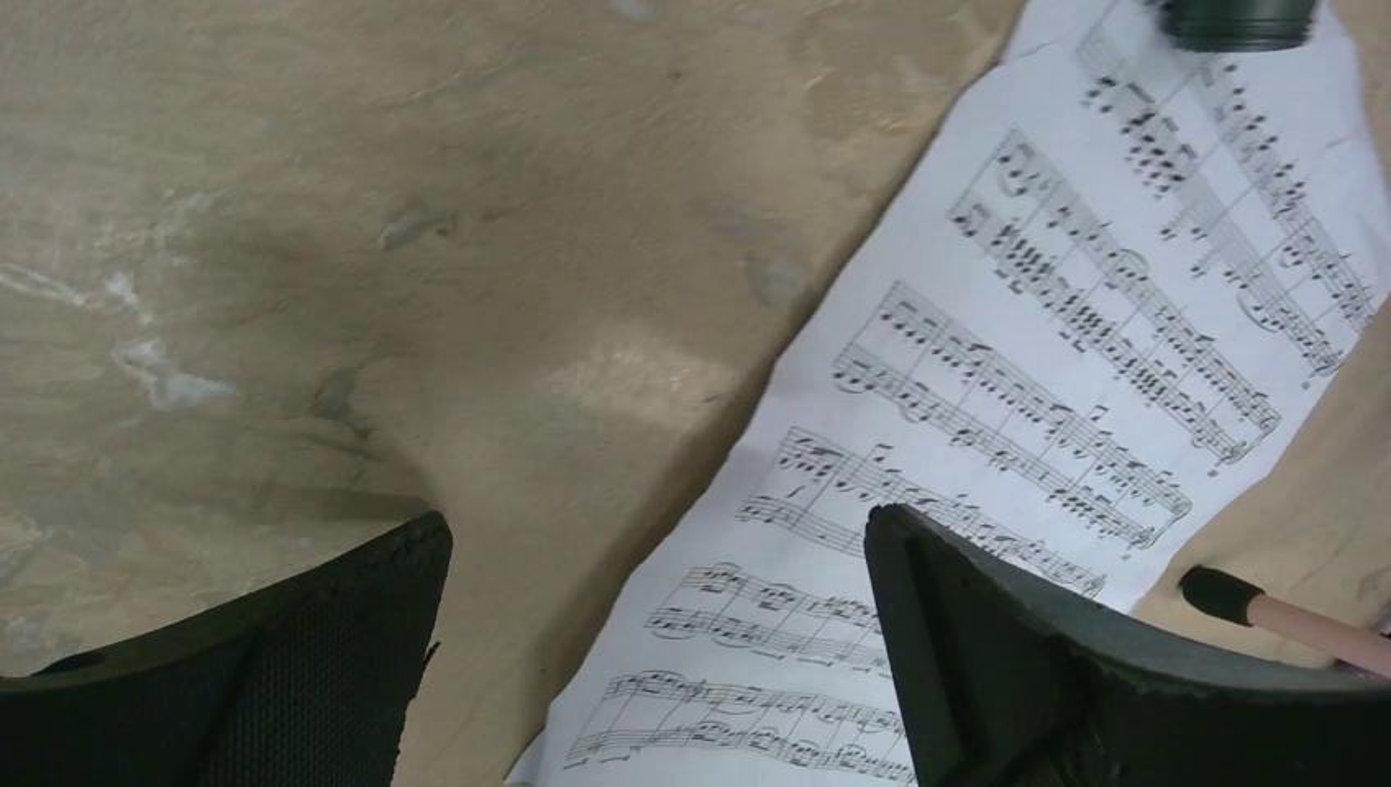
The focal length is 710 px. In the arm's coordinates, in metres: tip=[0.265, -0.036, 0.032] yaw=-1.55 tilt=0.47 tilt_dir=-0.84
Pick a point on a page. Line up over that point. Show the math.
Page: at (1060, 364)
Spot straight below the gripper: (639, 463)
Error right in the picture ≈ 0.124 m
Error up in the picture ≈ 0.004 m
Picture right, in the arm's axes = (cos(yaw), sin(yaw)) = (cos(-1.55), sin(-1.55)) = (0.021, -1.000)
Picture up, in the arm's axes = (-sin(yaw), cos(yaw)) = (1.000, 0.021)
Move = error right × picture right + error up × picture up = 0.124 × (0.021, -1.000) + 0.004 × (1.000, 0.021) = (0.007, -0.124) m
New position = tip + move = (0.265, -0.036) + (0.007, -0.124) = (0.272, -0.160) m
Length of the move = √(0.007² + (-0.124)²) = 0.124 m
Lined up already (within 0.02 m)? 0.124 ≥ 0.02, so no
